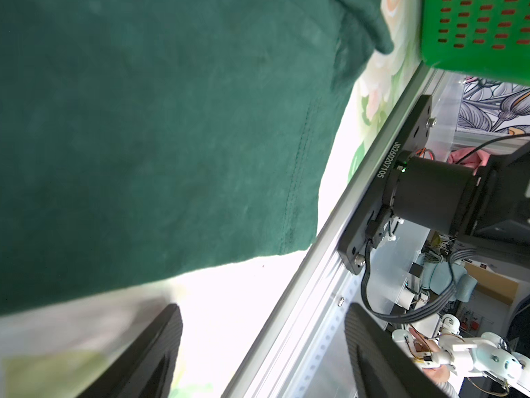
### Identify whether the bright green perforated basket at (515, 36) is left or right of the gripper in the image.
right

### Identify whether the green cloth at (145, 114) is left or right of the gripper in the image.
left

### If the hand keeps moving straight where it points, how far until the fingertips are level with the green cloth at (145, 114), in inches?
about 0.3 in

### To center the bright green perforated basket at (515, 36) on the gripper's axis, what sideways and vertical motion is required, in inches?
right 7.0 in / up 4.1 in

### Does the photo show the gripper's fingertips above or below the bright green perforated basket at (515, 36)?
below

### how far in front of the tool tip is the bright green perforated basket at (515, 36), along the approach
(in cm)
about 12.8 cm

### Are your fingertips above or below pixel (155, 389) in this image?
above

